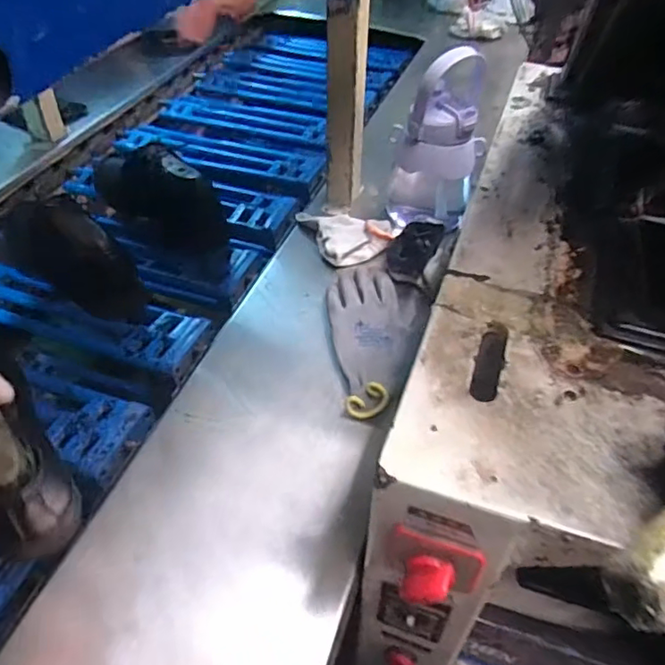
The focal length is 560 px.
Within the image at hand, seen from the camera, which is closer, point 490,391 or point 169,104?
point 490,391

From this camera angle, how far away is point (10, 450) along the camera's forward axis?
40.4cm

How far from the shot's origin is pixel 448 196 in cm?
80.8

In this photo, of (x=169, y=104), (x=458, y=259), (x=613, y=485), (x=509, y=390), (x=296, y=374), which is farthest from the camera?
(x=169, y=104)

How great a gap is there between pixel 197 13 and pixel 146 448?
953 millimetres

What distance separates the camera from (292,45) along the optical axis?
1378 millimetres

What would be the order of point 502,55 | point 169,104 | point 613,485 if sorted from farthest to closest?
point 502,55
point 169,104
point 613,485

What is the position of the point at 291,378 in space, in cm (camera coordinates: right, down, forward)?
(-4.3, 4.9, 59.8)

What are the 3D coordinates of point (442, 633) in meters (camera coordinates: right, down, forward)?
(0.094, 0.256, 0.480)

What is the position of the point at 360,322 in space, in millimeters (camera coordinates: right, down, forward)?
(32, -12, 639)

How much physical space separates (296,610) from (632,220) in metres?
0.452

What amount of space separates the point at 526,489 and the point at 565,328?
0.150 meters

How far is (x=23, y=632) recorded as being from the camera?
42.6cm

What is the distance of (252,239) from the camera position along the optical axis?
32.26 inches

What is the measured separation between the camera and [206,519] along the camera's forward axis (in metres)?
0.486

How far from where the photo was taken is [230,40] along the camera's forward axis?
1332 mm

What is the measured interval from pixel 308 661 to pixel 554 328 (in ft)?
1.025

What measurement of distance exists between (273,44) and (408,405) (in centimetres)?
125.8

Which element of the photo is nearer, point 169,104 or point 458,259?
point 458,259

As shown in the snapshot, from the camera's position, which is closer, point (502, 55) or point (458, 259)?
point (458, 259)

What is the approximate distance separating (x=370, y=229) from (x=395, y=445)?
0.427m

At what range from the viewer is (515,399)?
386mm

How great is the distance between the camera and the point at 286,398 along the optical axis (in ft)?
1.900
